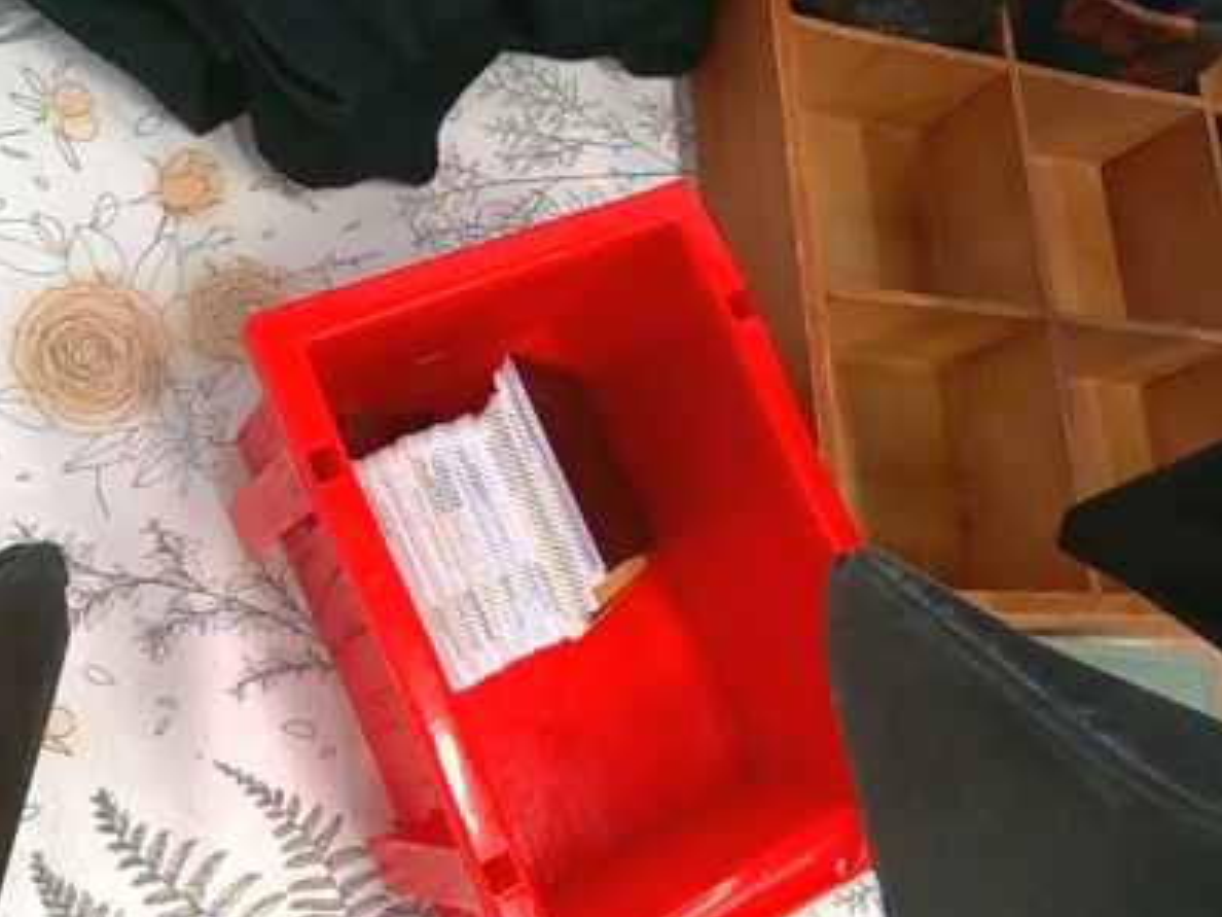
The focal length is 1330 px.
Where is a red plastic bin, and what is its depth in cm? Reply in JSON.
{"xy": [618, 788], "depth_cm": 35.9}
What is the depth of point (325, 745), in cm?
33.5
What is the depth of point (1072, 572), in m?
0.39
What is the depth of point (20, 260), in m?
0.34
